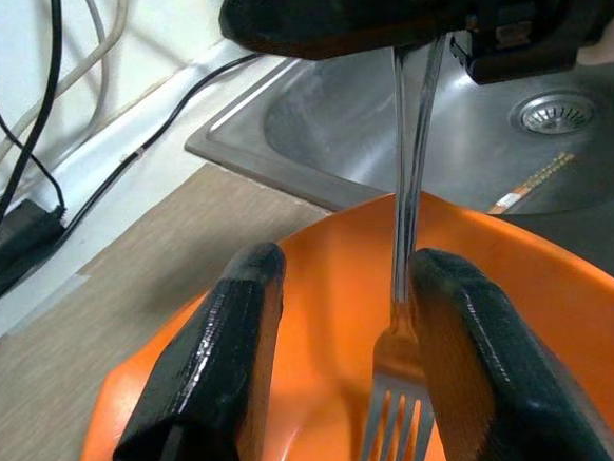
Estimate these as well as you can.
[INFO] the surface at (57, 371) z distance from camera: 0.282m
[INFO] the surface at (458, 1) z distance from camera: 0.100m
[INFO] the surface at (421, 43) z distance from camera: 0.111m
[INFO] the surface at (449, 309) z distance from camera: 0.075m
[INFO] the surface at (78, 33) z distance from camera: 0.396m
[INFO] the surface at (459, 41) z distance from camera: 0.120m
